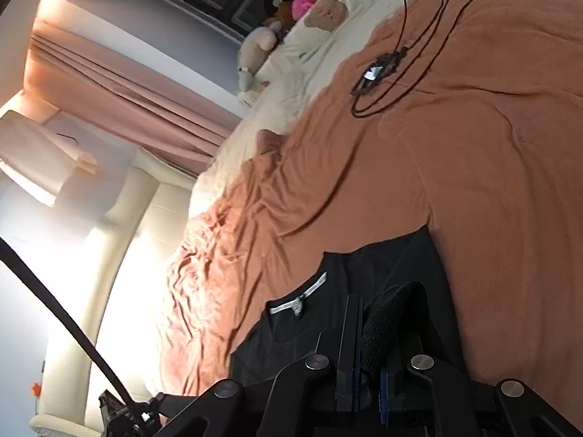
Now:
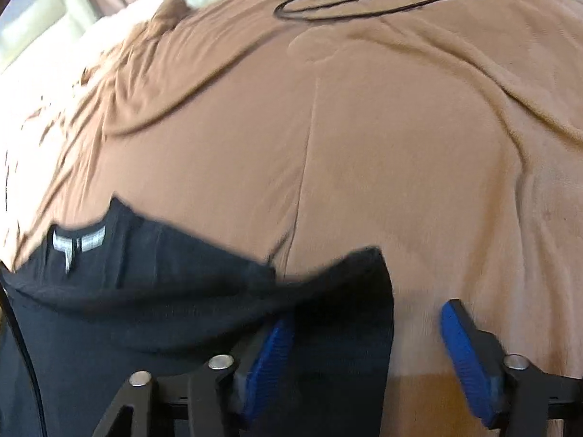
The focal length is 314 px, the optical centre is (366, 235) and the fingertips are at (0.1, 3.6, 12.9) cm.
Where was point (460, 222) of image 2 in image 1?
[491, 170]
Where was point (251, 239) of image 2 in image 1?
[415, 225]
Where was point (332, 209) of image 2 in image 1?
[442, 195]
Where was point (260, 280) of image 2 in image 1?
[426, 235]
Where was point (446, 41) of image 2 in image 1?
[455, 83]
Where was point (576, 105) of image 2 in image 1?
[530, 70]
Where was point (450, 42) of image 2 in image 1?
[457, 82]
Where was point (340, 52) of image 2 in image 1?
[408, 121]
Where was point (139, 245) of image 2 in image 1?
[355, 263]
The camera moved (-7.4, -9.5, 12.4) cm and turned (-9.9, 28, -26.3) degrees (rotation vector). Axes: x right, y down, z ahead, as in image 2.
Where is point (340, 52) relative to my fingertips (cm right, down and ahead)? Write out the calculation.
In image 1: (408, 121)
Lens distortion: too large to triangulate
Depth ≈ 27.0 cm
Right of the camera ≈ -2.6 cm
Down from the camera ≈ -18.0 cm
From the fingertips = (right, down, depth) - fingertips = (-2.6, -18.0, 27.0) - (0.1, 3.6, 12.9) = (-2.7, -21.6, 14.1) cm
Between the fingers? no
